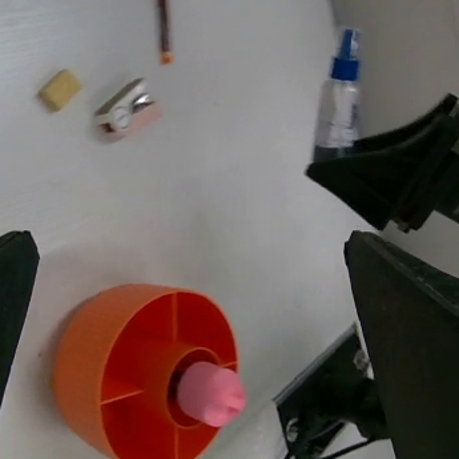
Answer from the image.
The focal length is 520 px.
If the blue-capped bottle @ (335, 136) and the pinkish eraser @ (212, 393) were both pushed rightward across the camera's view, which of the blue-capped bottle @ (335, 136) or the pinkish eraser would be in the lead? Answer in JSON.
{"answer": "the blue-capped bottle"}

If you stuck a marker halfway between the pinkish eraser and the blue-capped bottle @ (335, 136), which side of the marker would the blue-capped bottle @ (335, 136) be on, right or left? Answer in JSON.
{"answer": "right"}

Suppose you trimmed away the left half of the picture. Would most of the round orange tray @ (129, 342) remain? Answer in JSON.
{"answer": "no"}

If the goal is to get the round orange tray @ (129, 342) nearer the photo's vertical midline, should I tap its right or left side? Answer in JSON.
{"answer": "left"}

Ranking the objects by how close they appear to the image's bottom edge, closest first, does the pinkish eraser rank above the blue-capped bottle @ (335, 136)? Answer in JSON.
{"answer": "yes"}

